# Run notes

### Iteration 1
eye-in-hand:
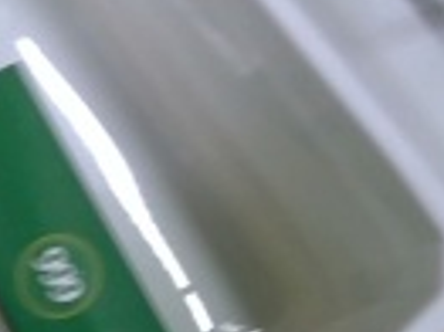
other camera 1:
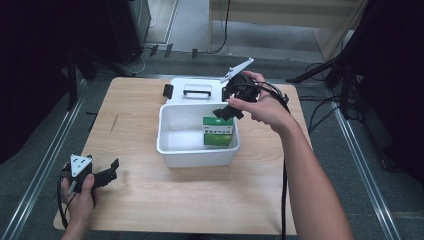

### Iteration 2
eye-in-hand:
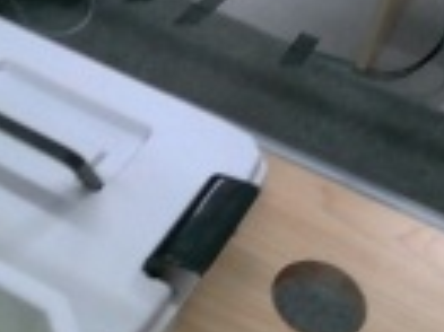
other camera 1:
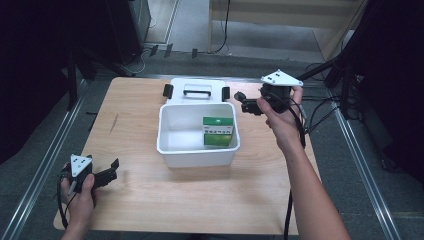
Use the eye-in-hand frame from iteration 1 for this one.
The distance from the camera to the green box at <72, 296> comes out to 14.7 cm.
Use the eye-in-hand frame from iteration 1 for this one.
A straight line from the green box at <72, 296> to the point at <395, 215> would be 8.9 cm long.
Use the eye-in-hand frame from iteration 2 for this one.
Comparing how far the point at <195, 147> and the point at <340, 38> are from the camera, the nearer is the point at <195, 147>.
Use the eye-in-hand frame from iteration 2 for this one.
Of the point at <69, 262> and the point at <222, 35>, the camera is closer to the point at <69, 262>.
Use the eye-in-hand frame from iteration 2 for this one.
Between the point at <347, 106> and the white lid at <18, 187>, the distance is 123.5 cm.
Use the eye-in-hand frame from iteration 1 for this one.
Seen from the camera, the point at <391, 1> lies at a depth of 31.3 cm.
